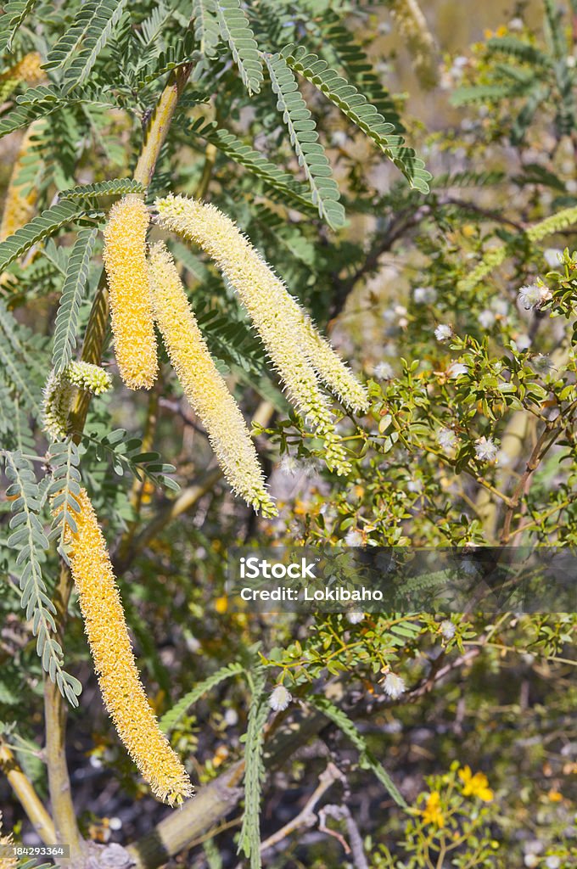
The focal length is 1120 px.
larger object among the fern-like leaflet near <305, 141> and the yellow catkin flower near <120, 658>? -> The yellow catkin flower, in real size.
Hey, how wide's the yellow catkin flower near <120, 658> (centimeters)? -> Something like 1.0 centimetres.
Depth of the fern-like leaflet near <305, 141> from the viewer (centimeters)? -> Approximately 32.5 centimetres.
